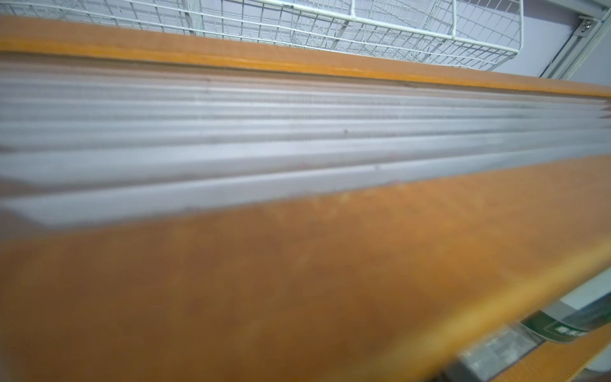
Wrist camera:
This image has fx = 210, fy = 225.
Which would the camera see as farther away: pixel (540, 34) or pixel (548, 321)? -> pixel (540, 34)
What's the camera's distance to pixel (551, 48)? -> about 47.5 cm
I need to know which is nearer the camera, pixel (561, 58) or pixel (494, 364). -> pixel (494, 364)
depth from camera for pixel (531, 72) -> about 50.2 cm
